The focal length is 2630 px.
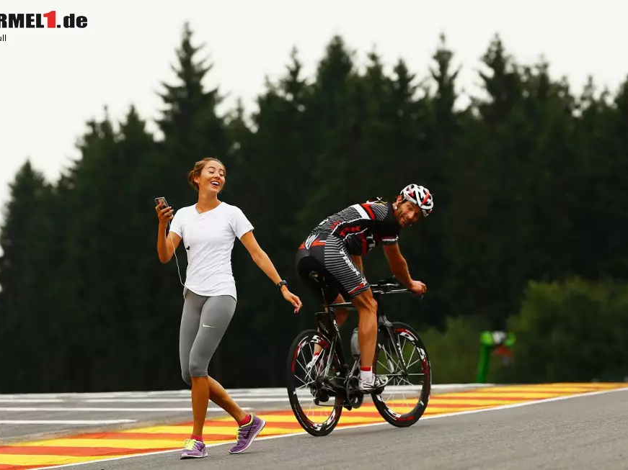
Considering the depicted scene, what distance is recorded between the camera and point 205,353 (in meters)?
18.1

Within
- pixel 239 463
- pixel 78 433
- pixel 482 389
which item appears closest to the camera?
pixel 239 463

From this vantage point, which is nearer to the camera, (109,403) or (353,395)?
(353,395)

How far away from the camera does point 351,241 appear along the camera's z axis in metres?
20.4

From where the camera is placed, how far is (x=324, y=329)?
20250 millimetres

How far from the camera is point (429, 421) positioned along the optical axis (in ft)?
72.9

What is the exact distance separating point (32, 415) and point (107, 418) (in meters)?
2.10

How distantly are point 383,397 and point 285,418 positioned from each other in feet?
13.4

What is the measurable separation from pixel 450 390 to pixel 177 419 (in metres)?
5.66

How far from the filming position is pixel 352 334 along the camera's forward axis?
68.6 feet

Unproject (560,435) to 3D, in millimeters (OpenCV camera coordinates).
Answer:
(1696, 1383, 18096)

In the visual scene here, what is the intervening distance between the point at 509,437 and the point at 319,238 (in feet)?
9.11

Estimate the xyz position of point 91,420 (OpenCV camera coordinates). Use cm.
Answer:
(-221, 185, 2615)

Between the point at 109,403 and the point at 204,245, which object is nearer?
the point at 204,245

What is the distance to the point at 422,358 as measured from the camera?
70.4 feet

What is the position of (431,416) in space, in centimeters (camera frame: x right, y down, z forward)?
(104, 162, 2339)

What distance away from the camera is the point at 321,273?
20094 millimetres

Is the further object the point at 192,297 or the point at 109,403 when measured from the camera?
the point at 109,403

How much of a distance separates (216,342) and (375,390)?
253 cm

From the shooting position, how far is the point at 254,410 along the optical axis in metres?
26.9

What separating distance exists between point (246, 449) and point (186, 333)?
115 cm

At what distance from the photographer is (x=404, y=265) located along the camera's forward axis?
20.8m

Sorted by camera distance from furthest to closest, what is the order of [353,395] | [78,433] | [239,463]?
1. [78,433]
2. [353,395]
3. [239,463]
